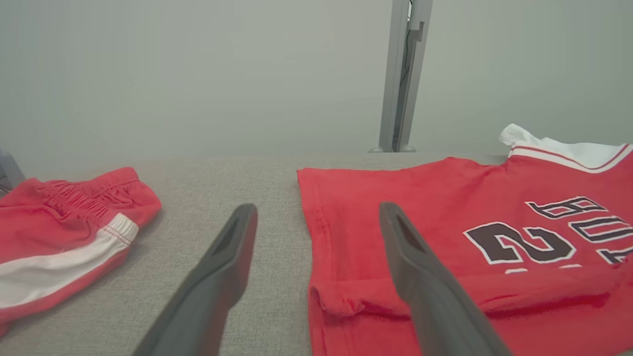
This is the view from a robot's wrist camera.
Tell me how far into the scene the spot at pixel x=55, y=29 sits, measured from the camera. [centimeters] It's about 61.9 cm away.
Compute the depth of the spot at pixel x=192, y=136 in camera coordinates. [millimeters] It's about 730 mm away.
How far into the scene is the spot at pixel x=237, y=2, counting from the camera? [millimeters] 582 mm or so.
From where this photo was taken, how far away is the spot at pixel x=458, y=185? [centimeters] Looks like 30.5 cm.
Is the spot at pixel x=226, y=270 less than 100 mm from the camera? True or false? True
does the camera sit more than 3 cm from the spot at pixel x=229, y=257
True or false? True
